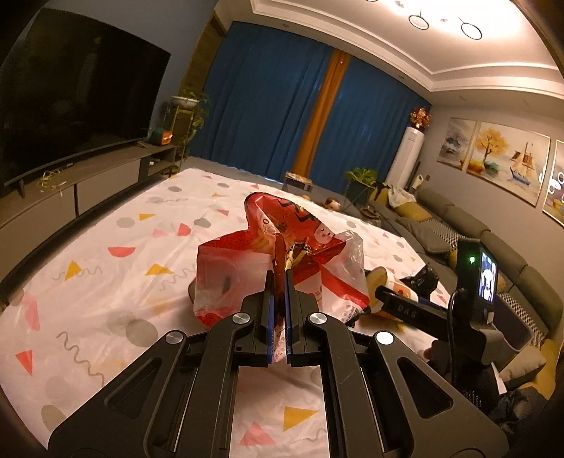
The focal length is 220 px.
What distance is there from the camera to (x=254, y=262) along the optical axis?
129mm

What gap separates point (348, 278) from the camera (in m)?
0.150

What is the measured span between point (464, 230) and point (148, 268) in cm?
255.9

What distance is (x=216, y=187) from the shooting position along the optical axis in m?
0.521

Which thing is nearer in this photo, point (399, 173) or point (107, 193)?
point (107, 193)

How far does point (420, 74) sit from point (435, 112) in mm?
779

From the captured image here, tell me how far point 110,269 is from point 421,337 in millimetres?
451

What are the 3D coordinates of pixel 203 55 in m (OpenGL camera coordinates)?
(-1.053, 2.326, -2.129)

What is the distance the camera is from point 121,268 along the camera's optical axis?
200mm

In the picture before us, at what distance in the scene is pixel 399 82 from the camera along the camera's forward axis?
2.597 m

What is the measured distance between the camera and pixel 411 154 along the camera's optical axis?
2.790 metres

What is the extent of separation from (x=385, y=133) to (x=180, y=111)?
299.4cm

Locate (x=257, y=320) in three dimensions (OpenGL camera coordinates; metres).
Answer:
(-0.009, -0.037, -0.078)

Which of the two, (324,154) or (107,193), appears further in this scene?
(324,154)

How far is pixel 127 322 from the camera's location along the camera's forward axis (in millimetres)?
149

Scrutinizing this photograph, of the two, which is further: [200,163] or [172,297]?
[200,163]

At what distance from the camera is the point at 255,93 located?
2.749m

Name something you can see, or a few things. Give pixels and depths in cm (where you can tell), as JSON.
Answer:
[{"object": "patterned sheet", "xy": [105, 267], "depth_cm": 18.8}, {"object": "television", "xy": [71, 105]}]
